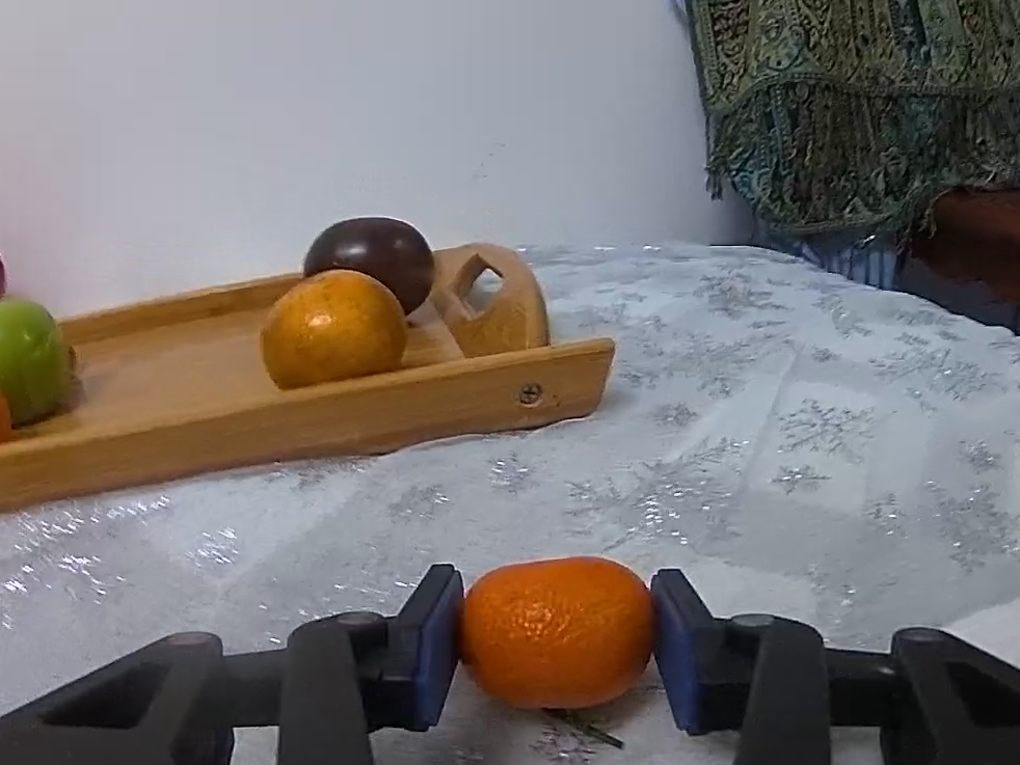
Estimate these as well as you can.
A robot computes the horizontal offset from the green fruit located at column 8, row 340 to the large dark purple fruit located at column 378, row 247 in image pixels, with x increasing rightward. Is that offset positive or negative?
Positive.
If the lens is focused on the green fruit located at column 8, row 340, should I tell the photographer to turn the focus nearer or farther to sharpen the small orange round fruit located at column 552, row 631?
Nearer.
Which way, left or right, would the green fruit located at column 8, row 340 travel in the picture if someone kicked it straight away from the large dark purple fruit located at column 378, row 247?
Left.
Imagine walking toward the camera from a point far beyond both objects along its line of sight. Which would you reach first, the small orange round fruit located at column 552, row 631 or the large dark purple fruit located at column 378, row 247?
The large dark purple fruit.
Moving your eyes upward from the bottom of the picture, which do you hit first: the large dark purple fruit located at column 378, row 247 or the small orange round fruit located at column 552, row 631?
The small orange round fruit.
